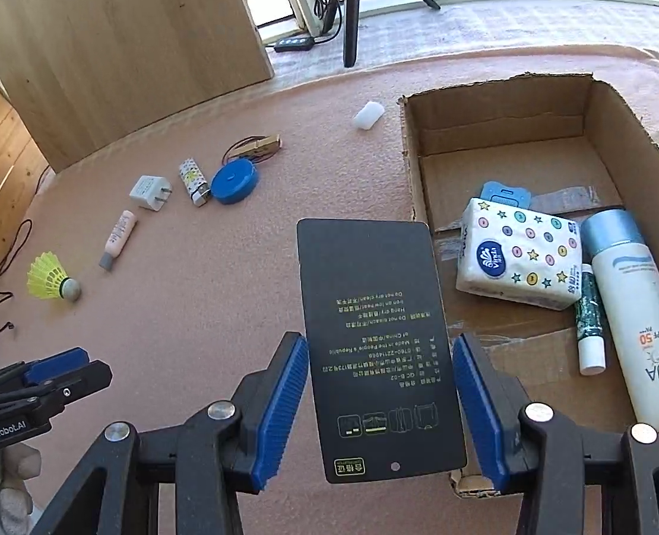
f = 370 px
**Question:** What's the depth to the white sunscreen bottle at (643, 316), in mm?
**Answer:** 144 millimeters

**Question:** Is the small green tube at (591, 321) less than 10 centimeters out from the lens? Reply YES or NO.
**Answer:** NO

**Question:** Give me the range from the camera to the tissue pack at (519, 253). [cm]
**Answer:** 18 centimeters

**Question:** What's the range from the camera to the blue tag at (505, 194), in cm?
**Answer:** 24 centimeters

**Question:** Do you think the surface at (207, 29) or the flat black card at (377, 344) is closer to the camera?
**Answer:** the flat black card at (377, 344)

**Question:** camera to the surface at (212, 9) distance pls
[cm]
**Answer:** 37 centimeters

